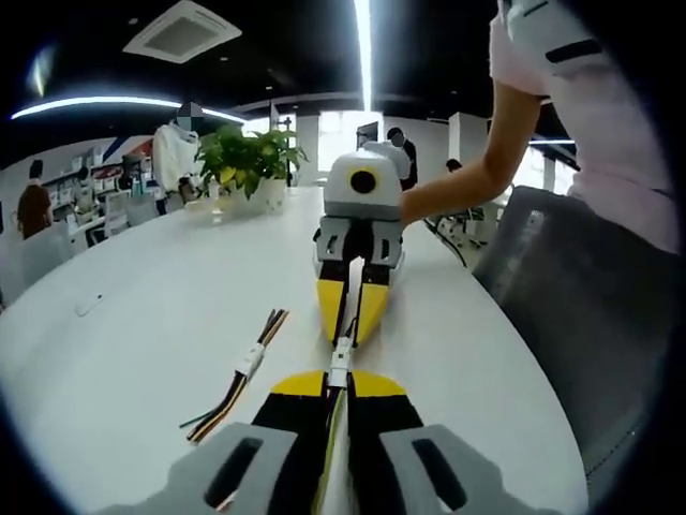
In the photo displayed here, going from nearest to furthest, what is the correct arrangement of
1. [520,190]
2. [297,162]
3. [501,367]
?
[501,367] → [520,190] → [297,162]

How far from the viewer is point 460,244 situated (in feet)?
10.101

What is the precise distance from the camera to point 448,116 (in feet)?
12.050

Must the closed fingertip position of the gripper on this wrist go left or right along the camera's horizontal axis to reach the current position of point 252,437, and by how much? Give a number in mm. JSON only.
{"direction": "left", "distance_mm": 23}

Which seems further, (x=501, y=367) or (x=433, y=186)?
(x=433, y=186)

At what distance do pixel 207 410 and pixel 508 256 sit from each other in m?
0.379

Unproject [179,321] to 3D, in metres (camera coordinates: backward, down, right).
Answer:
(-0.193, 0.060, -0.177)

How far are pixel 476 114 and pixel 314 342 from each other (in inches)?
203.20

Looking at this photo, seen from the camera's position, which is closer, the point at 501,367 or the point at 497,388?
the point at 497,388

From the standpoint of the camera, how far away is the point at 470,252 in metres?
2.753

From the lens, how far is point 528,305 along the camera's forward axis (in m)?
0.200

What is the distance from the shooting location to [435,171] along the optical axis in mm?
4297

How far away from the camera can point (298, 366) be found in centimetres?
16.1

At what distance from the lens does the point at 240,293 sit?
0.838ft

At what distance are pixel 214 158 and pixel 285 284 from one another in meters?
0.561

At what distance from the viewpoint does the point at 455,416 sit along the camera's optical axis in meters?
0.113

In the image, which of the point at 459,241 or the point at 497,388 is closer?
the point at 497,388

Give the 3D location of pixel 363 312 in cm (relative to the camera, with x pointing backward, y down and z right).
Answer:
(-15.7, 3.3, 1.5)

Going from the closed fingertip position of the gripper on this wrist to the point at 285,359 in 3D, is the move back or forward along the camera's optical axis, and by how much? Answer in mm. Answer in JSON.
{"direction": "forward", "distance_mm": 42}

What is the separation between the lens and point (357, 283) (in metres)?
0.289

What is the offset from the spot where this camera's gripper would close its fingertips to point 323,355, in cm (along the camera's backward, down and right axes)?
(-4.9, 2.2, -1.3)

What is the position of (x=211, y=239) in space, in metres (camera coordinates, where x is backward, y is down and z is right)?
(-0.458, -0.060, -0.302)

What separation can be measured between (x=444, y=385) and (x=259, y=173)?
2.265ft

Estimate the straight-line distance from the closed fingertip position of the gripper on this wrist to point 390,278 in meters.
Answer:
0.086

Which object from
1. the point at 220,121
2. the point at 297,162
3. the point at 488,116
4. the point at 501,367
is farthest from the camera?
the point at 220,121

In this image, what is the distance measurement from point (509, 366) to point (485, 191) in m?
0.283

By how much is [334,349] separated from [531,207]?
12.63 inches
